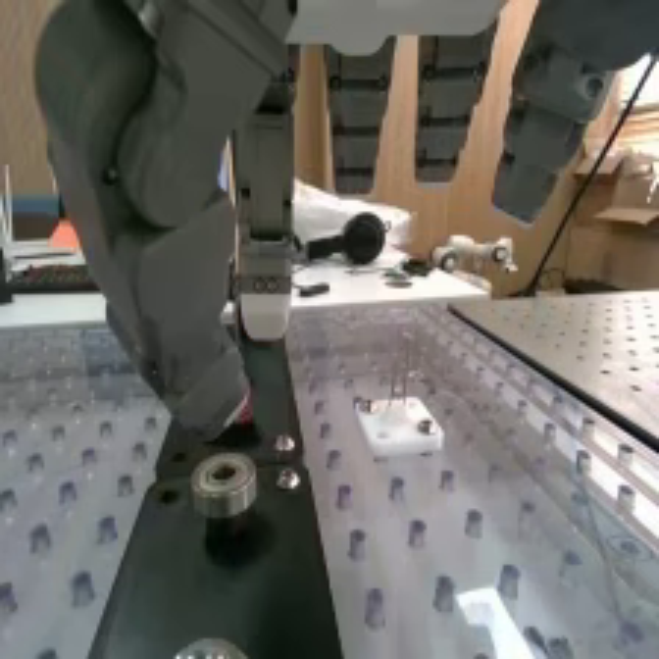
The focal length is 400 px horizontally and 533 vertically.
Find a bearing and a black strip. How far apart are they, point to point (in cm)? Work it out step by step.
Bearing: at (225, 483), depth ~ 14.2 cm
Black strip: at (289, 566), depth ~ 13.3 cm
Offset across the image ~ 3.0 cm
Depth offset = 14.2 - 13.3 = 0.9 cm
Distance = sqrt(offset across the image**2 + depth offset**2) = sqrt(3.0**2 + 0.9**2) = 3.1 cm
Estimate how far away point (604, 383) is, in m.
0.273
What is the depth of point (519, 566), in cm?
14.3
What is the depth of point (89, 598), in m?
0.133
